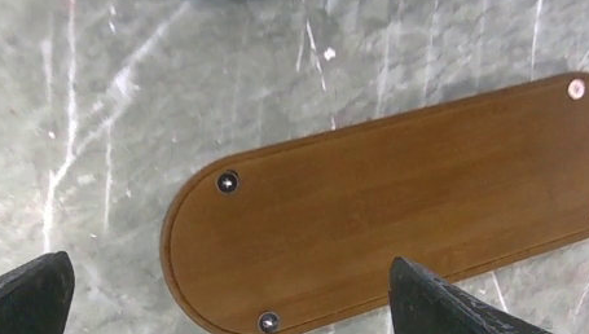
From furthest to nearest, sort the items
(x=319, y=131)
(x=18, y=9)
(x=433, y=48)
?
1. (x=433, y=48)
2. (x=319, y=131)
3. (x=18, y=9)

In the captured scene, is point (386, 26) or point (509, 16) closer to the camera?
point (386, 26)

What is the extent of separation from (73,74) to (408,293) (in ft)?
0.76

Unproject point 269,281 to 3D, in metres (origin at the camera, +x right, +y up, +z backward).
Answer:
(-0.013, -0.060, -0.290)

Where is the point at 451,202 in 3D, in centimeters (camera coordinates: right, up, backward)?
(8.8, -2.1, -32.5)

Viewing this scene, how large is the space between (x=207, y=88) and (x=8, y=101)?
10.6cm

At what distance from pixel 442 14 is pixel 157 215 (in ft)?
0.71

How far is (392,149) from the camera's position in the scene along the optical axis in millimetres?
316

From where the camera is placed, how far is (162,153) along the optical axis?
30.5cm

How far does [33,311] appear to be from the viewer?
118 millimetres

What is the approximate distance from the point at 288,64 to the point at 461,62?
0.11m

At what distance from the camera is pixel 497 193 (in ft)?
1.09

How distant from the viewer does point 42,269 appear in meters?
0.12

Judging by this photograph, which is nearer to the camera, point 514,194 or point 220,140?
point 220,140

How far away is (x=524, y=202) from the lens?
1.111ft

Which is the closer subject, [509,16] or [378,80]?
[378,80]

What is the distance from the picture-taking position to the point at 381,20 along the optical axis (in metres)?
0.35

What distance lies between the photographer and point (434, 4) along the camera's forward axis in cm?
36.2

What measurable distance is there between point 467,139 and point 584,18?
142mm

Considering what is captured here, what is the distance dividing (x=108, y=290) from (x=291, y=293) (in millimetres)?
99

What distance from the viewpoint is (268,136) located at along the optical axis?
1.063 ft

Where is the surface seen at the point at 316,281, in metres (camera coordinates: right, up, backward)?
(0.011, -0.061, -0.298)

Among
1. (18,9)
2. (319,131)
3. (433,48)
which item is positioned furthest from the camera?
(433,48)
